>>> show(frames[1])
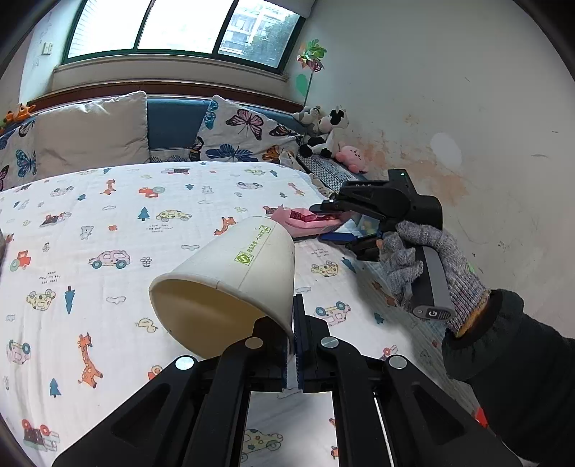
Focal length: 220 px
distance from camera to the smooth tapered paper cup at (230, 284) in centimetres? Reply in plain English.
Somewhere near 8.5 cm.
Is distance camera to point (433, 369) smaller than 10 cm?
no
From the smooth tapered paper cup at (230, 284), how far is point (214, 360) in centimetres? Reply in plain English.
Looks like 3.2 cm.
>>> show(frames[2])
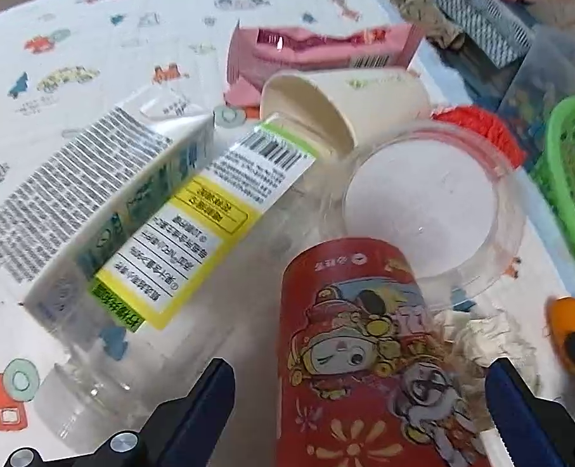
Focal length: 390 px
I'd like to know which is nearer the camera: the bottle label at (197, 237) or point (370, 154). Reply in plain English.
The bottle label at (197, 237) is closer.
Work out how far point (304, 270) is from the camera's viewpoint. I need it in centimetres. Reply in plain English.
Roughly 14.6 cm from the viewpoint.
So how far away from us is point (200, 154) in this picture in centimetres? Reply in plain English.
Roughly 15.9 cm.
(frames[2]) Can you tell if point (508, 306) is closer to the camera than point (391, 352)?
no
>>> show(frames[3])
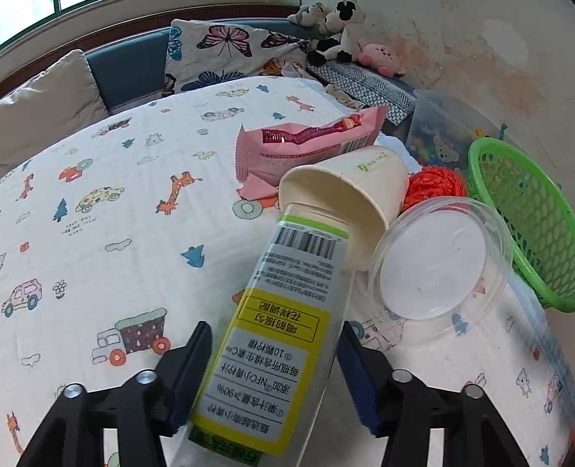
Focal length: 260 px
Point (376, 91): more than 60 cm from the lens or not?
yes
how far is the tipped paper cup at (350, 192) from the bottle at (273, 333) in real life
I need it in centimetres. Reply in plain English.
I'd say 8.2 cm.
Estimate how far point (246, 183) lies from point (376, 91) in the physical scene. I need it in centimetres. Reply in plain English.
The distance is about 92.7 cm.
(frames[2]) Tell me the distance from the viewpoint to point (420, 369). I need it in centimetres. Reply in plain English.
I'd estimate 10.9 cm.
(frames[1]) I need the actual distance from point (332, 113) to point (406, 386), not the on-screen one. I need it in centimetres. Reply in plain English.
Best guess: 139.7 cm.
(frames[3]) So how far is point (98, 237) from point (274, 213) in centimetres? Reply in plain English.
14.1 cm or so.
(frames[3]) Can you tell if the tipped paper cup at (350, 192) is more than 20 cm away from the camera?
no
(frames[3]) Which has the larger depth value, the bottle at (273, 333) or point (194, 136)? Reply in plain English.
Point (194, 136) is deeper.
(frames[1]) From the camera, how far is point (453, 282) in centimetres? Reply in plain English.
It's roughly 16.0 cm from the lens.
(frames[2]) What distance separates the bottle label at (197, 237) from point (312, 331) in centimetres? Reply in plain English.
It comes to 5.1 cm.
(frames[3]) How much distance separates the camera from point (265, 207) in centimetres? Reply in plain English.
Depth: 20.0 cm.
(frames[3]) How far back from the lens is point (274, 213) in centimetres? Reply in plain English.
About 19.7 cm from the camera.
